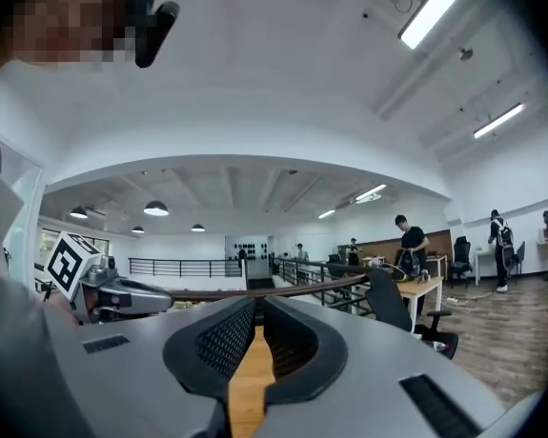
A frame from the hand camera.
<question>What's the distance to point 210,268 from the camera position? Report lengths in metres. No need to be exact.</question>
<answer>5.5 m, roughly.</answer>
<question>Which is closest to the camera between point 221,237 and point 194,187?</question>
<answer>Point 194,187 is nearer.</answer>
<question>Straight-line distance, point 156,191 to point 327,248? Report lengths in metres. No need to be exact.</question>
<answer>roughly 7.2 m</answer>
<question>Point 194,187 to point 210,268, how far? Report lengths in metres. No need to be exact.</question>
<answer>3.4 m or so.</answer>
<question>Camera distance of point 327,248? Report lengths in metres. No need to be exact.</question>
<answer>6.4 m.</answer>
<question>Tell me if point 156,191 is farther away than point 290,144.</question>
<answer>yes</answer>
<question>What is the distance between the camera and point 255,141? Report lengths in metres. No need to be exact.</question>
<answer>It's about 1.2 m away.</answer>
